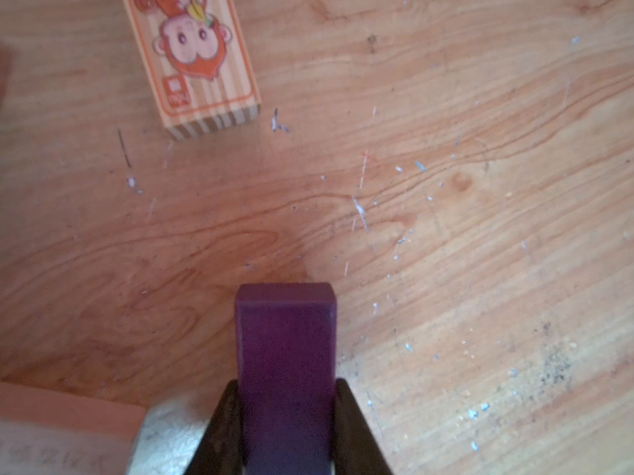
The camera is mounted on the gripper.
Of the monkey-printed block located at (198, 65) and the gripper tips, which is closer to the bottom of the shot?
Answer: the gripper tips
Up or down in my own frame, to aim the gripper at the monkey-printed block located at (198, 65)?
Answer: up
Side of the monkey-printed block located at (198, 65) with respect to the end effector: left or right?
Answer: left
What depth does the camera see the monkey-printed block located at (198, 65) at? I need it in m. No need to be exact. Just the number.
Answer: 0.08
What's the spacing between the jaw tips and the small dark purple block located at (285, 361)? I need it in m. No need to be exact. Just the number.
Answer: 0.02
